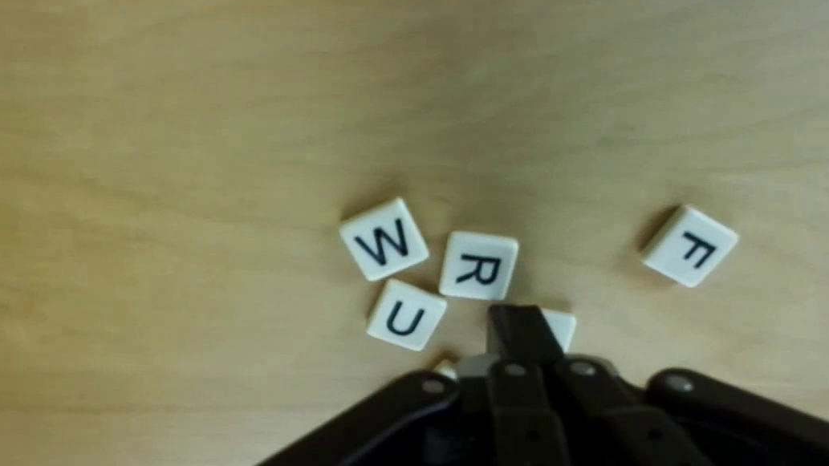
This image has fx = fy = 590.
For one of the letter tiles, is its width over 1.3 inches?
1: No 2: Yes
1
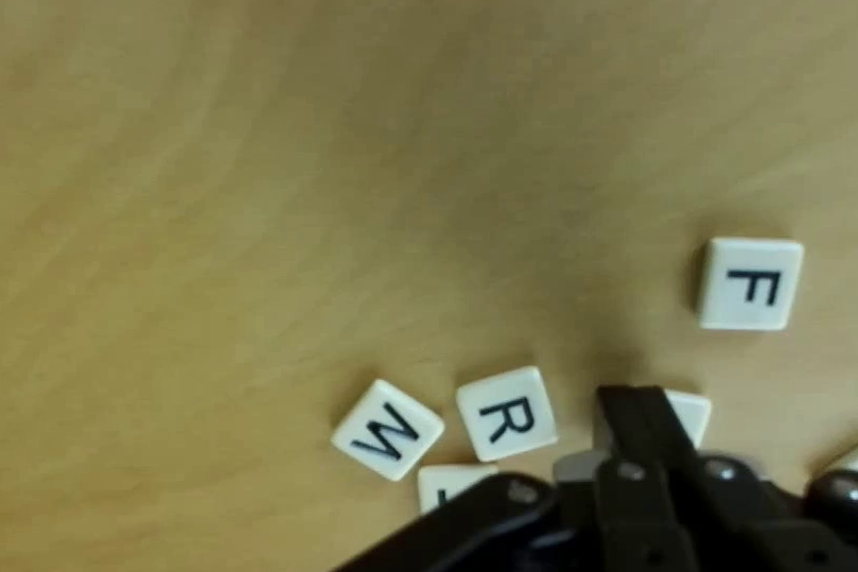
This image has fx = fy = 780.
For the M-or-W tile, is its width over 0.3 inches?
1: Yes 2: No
1
